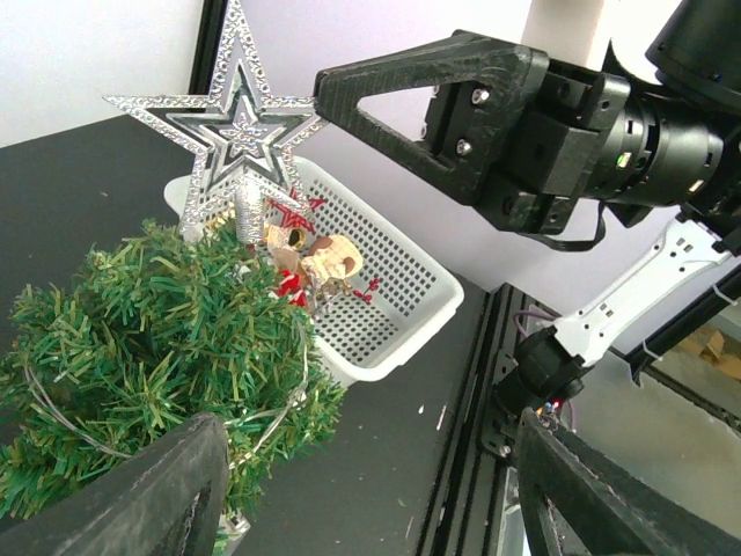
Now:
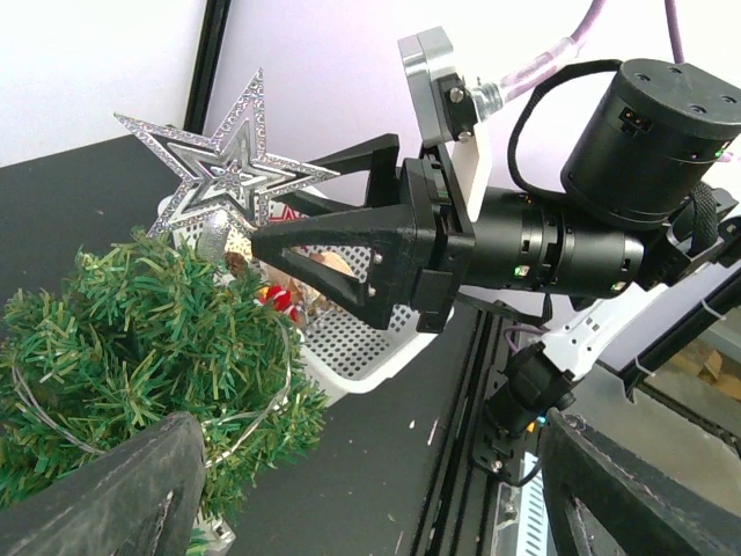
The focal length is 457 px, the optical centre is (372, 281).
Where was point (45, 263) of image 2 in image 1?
[50, 248]
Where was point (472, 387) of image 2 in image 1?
[481, 371]
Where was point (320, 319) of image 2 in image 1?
[328, 303]
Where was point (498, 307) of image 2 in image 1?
[505, 291]
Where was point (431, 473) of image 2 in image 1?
[440, 458]
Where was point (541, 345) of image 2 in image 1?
[553, 329]
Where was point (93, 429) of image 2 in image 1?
[111, 431]
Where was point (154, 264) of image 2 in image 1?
[170, 264]
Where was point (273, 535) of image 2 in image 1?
[286, 522]
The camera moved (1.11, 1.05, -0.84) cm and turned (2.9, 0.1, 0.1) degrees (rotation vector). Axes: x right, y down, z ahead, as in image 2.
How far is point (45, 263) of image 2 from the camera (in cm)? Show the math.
In image 1: (50, 248)
Lens distortion: small
Without the rotation = (50, 248) rotated by (-2.9, -0.1, -0.1) degrees = (50, 272)
Shift in y = 272 − 263 = 9 px, too small to triangulate
Depth ≈ 54.3 cm
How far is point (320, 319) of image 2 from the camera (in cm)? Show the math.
In image 1: (328, 303)
Lens distortion: small
Without the rotation = (328, 303) rotated by (-2.9, -0.1, -0.1) degrees = (327, 326)
Shift in x = 327 − 320 = 7 px, too small to triangulate
Depth ≈ 65.8 cm
